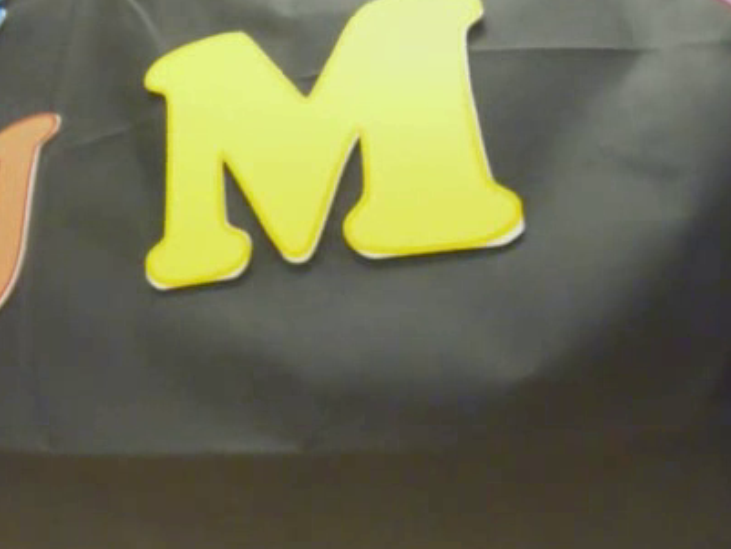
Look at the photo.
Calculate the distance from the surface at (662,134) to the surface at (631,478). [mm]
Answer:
338
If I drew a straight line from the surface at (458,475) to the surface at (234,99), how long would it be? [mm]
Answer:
461
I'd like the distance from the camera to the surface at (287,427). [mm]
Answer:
486
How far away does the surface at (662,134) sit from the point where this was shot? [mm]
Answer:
449
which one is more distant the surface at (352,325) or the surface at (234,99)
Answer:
surface at (234,99)
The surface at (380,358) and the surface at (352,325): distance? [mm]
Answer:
39
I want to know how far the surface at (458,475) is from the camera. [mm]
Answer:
455
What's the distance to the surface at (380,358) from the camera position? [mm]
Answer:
479
